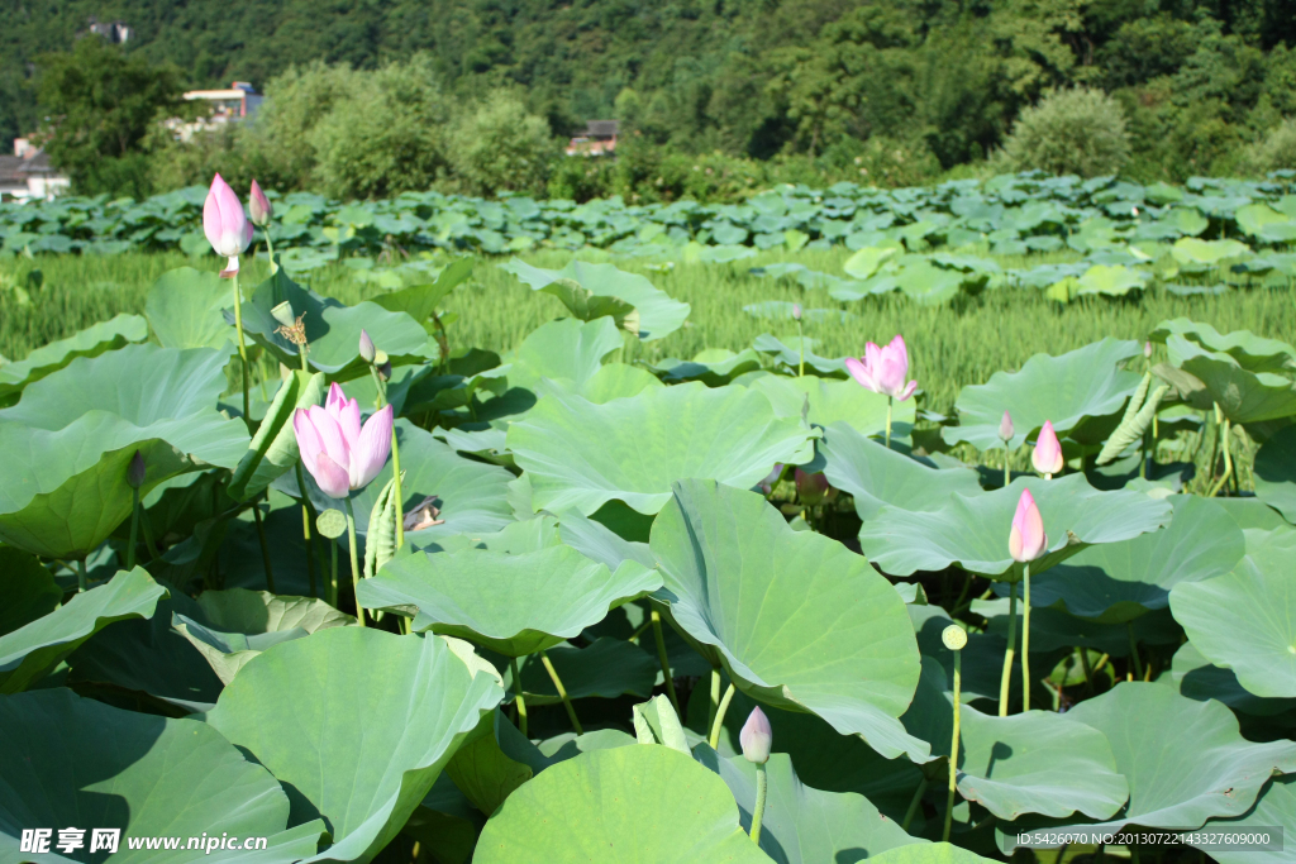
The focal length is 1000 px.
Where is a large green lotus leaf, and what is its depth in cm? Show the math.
Pixel: (991, 526)
Edge pixels: (859, 544), (1168, 505)
Size in pixels = sqrt((1168 - 859)^2 + (544 - 505)^2) = 311 px
Physical size ≈ 54.1 cm
Depth = focal length * physical size / size in pixels = 1000 * 54.1 / 311 = 174.0 cm
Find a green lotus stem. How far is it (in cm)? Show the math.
Pixel: (954, 749)
Edge pixels: (948, 843), (959, 652)
Size in pixels = sqrt((959 - 948)^2 + (843 - 652)^2) = 191 px
Physical size ≈ 26.0 cm
Depth = focal length * physical size / size in pixels = 1000 * 26.0 / 191 = 136.1 cm
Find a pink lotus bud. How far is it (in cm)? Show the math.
Pixel: (342, 443)
Edge pixels: (318, 406), (367, 485)
Size in pixels = sqrt((367 - 318)^2 + (485 - 406)^2) = 93 px
Physical size ≈ 13.0 cm
Depth = focal length * physical size / size in pixels = 1000 * 13.0 / 93 = 139.8 cm
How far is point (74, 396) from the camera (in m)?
1.998
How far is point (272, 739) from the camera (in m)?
1.201
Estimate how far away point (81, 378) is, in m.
2.022
